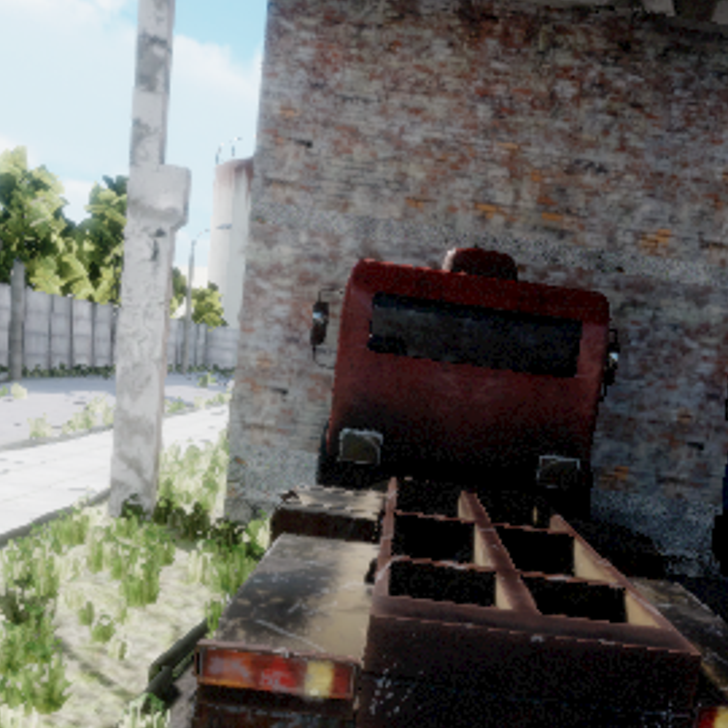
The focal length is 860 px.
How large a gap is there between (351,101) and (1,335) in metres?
29.2

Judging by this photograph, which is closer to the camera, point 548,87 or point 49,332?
point 548,87

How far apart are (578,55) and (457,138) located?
6.65ft

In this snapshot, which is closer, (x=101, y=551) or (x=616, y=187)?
(x=101, y=551)

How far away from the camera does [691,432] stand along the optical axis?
510 inches

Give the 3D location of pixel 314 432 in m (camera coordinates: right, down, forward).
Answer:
(-0.73, 1.11, 13.25)

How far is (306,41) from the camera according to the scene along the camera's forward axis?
13.3 metres

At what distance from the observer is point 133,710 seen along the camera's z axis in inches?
209

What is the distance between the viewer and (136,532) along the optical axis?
11.0m

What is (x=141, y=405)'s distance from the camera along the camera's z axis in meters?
12.6

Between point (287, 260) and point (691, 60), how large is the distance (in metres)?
6.38

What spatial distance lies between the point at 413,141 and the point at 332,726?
10.8m

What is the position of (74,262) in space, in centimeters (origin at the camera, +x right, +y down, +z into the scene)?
(-1464, -466, 4744)

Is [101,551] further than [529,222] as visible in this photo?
No

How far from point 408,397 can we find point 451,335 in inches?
158

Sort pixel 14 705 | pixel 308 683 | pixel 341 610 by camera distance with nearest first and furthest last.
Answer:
pixel 308 683 → pixel 341 610 → pixel 14 705

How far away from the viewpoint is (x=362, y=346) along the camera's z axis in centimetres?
933

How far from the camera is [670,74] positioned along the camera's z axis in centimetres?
1302

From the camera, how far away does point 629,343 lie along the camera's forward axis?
1301 cm

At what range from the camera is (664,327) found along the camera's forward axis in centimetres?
1299

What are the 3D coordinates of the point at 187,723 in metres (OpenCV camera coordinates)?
(-1.26, 2.55, 5.84)

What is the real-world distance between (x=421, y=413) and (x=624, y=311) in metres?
5.12

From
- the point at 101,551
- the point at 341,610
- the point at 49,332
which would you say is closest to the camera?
the point at 341,610
